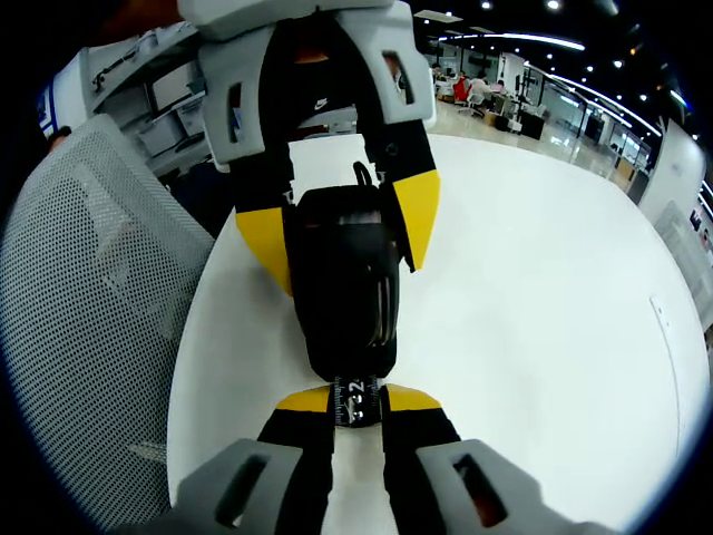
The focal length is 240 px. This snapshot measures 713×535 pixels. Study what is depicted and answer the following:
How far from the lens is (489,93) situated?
2.853 m

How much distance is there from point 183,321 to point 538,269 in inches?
13.35

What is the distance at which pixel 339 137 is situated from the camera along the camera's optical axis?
1.276 ft

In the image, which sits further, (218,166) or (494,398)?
(494,398)

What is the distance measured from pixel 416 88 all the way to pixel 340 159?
0.265 metres

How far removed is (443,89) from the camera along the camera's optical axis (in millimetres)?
3564

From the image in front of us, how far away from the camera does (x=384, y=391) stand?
98mm

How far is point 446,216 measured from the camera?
223mm

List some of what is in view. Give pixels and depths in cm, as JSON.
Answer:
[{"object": "blade", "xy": [353, 390], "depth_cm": 10.5}, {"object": "case", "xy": [340, 280], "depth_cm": 8.7}]

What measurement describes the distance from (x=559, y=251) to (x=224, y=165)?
0.991ft

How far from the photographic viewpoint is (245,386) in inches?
4.88

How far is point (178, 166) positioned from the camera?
0.758 metres

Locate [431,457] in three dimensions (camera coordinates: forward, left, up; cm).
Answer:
(5.1, -2.1, -5.2)

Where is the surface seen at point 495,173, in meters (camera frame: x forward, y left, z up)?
(0.298, -0.209, 0.160)

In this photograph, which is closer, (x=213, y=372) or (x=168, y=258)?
(x=213, y=372)

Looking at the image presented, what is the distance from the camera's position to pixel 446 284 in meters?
0.170

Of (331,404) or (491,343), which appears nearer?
(331,404)

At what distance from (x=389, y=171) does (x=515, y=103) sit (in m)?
4.892
